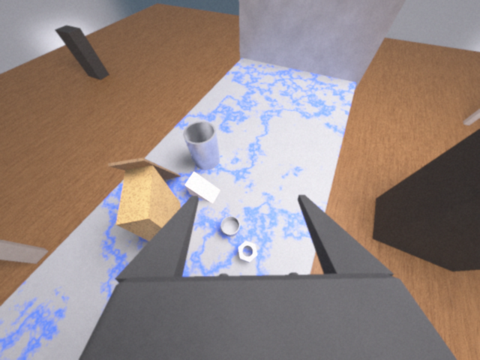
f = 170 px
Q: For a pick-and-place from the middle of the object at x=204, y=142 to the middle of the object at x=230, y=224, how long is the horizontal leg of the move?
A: 23.4 centimeters
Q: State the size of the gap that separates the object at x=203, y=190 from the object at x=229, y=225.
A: 6.6 centimeters
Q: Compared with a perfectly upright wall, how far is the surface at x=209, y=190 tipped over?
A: 54°
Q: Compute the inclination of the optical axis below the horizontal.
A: 58°
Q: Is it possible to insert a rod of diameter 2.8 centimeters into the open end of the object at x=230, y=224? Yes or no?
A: yes
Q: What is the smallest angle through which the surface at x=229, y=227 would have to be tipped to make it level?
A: 0°
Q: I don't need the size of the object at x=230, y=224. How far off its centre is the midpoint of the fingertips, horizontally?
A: 6.5 centimeters
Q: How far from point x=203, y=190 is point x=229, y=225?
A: 11.6 centimeters
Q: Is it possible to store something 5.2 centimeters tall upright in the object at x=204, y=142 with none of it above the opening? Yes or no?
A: yes
